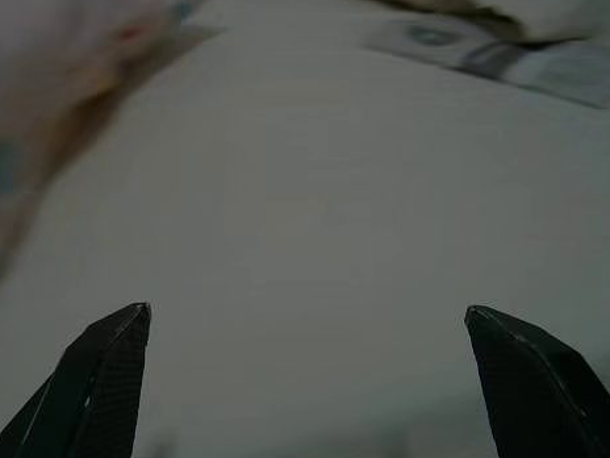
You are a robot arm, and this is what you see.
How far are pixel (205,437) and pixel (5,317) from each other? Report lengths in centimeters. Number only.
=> 11
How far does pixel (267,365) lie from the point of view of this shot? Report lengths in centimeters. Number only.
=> 22
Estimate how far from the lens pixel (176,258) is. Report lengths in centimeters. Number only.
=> 27
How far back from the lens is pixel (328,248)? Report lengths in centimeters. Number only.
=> 28
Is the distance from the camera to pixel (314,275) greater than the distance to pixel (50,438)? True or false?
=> true
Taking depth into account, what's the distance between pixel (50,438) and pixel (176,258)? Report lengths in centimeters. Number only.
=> 20
